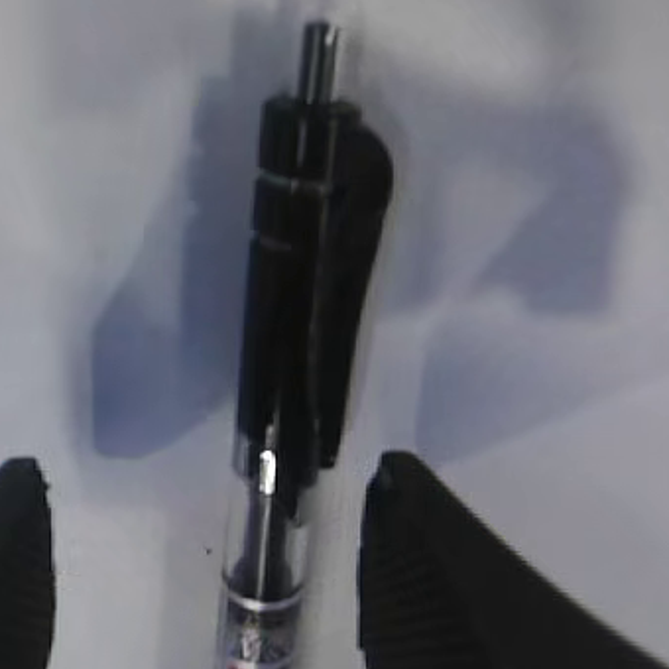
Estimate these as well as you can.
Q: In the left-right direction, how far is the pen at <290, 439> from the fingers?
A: 0.5 inches to the right
